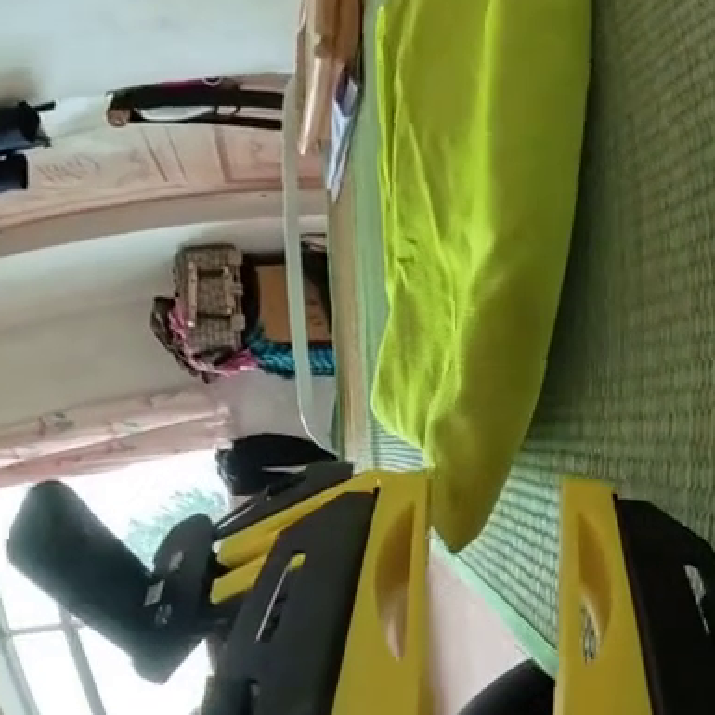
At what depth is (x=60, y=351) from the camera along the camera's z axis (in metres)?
3.41

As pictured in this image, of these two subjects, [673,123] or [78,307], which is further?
[78,307]

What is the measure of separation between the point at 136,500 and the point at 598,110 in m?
3.98

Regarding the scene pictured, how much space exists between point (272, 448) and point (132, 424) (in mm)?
949

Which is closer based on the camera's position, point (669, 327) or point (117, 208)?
point (669, 327)

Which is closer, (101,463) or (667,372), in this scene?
(667,372)

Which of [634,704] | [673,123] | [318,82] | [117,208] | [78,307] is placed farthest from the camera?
[78,307]

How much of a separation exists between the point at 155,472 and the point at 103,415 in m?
0.57

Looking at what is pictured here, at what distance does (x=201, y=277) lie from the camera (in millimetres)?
2708

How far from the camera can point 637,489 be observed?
161mm

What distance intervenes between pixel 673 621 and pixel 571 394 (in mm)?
157

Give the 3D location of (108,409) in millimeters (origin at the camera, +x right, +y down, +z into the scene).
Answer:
(-1673, 265, 3380)

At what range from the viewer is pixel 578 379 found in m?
0.21

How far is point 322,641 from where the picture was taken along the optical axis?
7.3 centimetres

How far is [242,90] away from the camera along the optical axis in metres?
1.47

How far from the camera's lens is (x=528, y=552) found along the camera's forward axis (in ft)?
0.81

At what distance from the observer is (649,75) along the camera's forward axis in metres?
0.16

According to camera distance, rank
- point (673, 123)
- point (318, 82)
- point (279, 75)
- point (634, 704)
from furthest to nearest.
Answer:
1. point (279, 75)
2. point (318, 82)
3. point (673, 123)
4. point (634, 704)

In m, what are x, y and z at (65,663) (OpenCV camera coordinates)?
(-2.545, 2.241, 3.513)

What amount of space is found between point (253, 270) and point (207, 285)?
0.28m

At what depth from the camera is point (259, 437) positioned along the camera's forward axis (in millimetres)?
3435

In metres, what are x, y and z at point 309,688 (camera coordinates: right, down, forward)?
(-0.009, 0.046, 0.065)

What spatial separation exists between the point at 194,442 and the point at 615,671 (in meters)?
3.56
